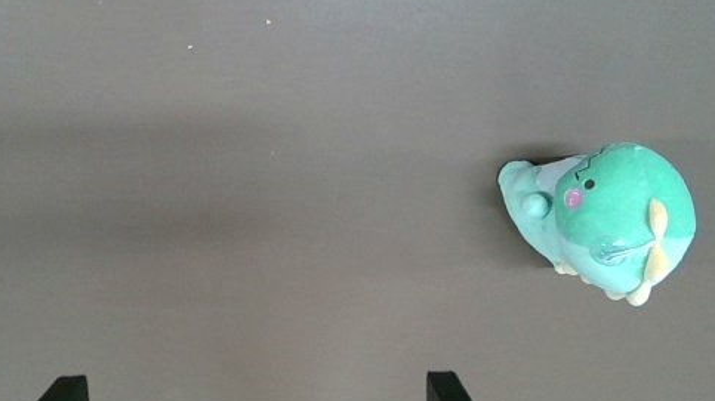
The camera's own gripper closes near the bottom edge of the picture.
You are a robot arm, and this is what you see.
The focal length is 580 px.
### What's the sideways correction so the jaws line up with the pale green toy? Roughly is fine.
26 cm to the right

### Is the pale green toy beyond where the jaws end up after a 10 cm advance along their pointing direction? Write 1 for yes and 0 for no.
1

